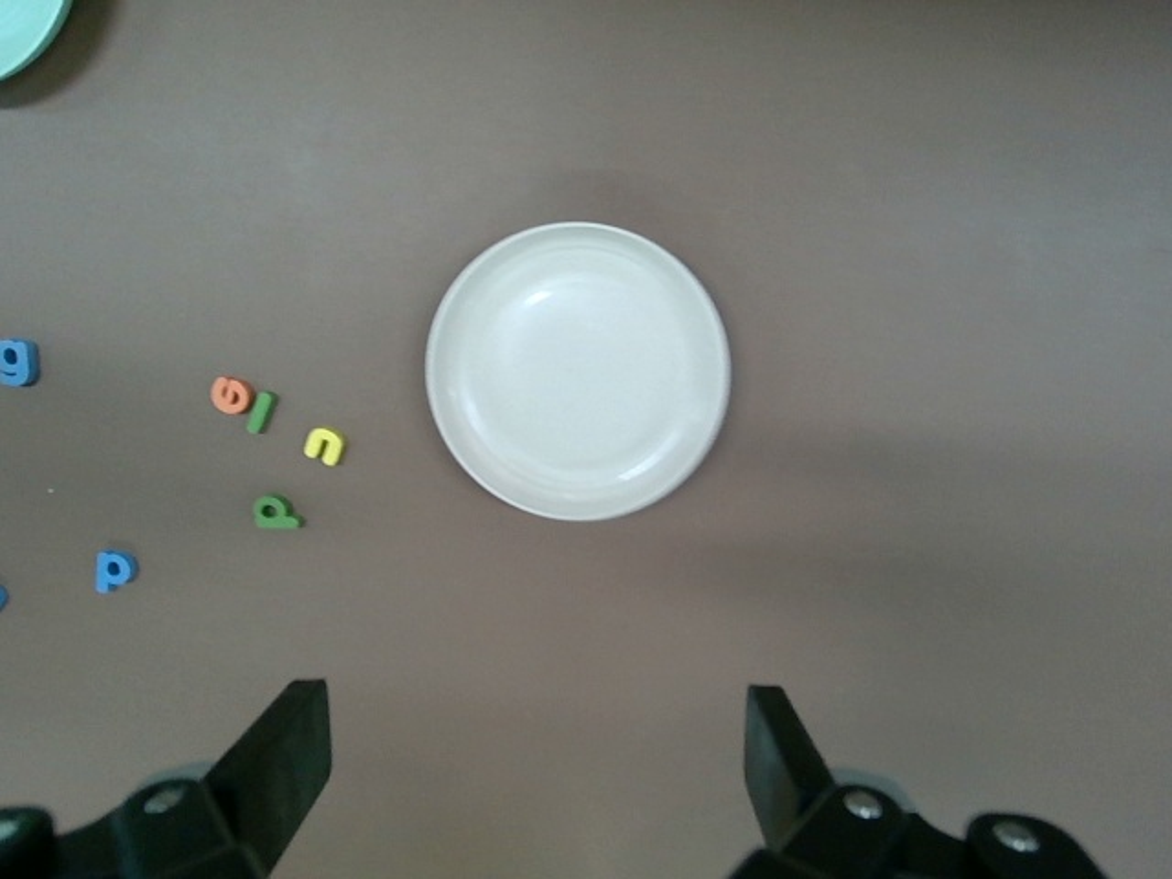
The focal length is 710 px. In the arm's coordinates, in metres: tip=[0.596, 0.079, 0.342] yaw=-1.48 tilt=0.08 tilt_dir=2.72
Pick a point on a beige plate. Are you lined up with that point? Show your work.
Beige plate: at (579, 374)
Where the gripper would land: (590, 436)
Gap right in the picture ≈ -0.007 m
Gap up in the picture ≈ 0.044 m
Picture right, in the arm's axes = (cos(yaw), sin(yaw)) = (cos(-1.48), sin(-1.48)) = (0.091, -0.996)
Picture up, in the arm's axes = (-sin(yaw), cos(yaw)) = (0.996, 0.091)
Move = gap right × picture right + gap up × picture up = -0.007 × (0.091, -0.996) + 0.044 × (0.996, 0.091) = (0.043, 0.011) m
Target = tip + move = (0.596, 0.079) + (0.043, 0.011) = (0.639, 0.090) m
Length of the move = √(0.043² + 0.011²) = 0.044 m
Lined up (within 0.02 m)? 0.044 ≥ 0.02, so no
